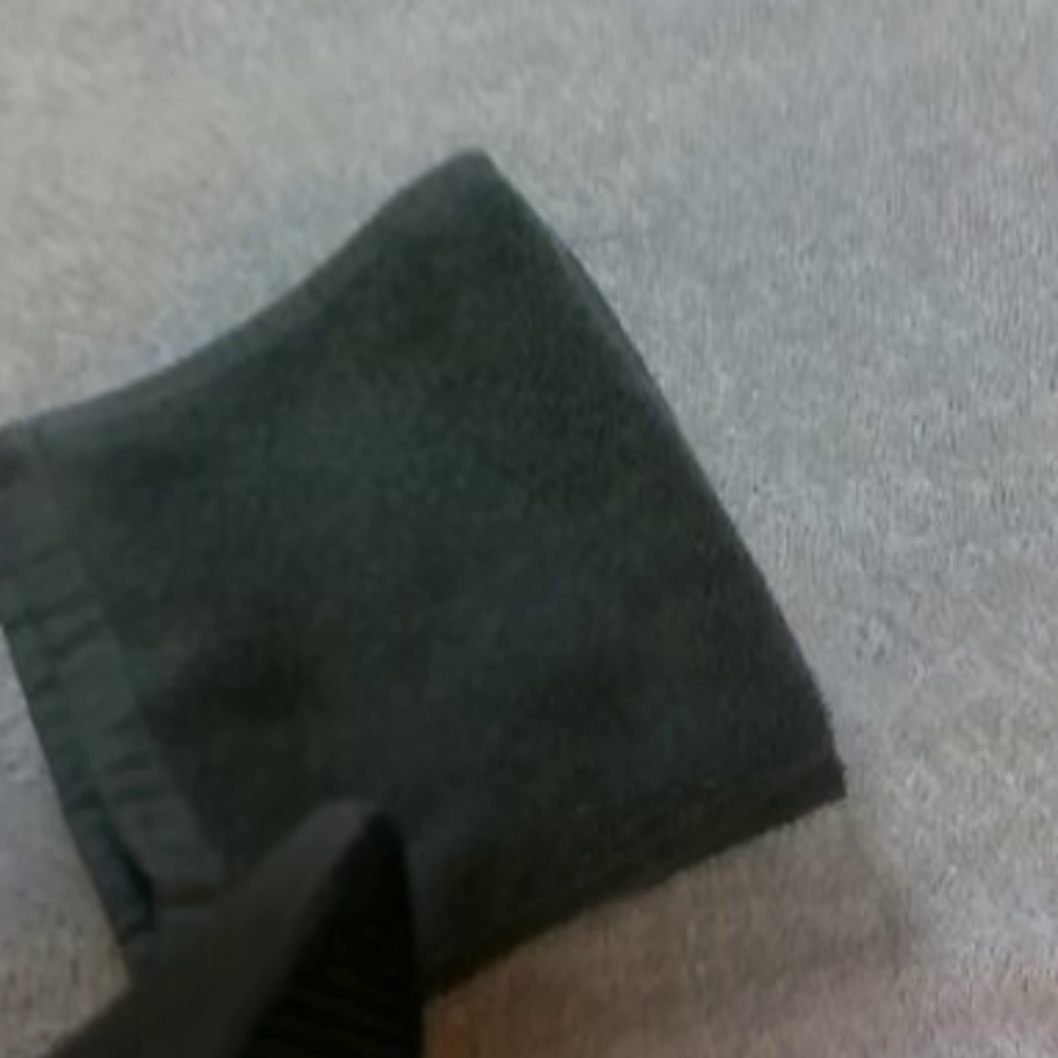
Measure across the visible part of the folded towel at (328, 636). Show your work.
Real size ≈ 14.8 cm
Edge pixels: (53, 774), (692, 455)
Size in the image = √((692 - 53)² + (774 - 455)²) = 714 px
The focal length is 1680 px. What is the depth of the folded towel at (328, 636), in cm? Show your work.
Distance from the camera = focal length × real size / size in the image = 1680 × 14.8 / 714 = 34.8 cm
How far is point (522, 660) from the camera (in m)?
0.353
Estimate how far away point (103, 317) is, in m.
0.416
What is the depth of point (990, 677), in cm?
38.0
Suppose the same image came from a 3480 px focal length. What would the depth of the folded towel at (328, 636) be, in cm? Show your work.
Distance from the camera = focal length × real size / size in the image = 3480 × 14.8 / 714 = 72.1 cm
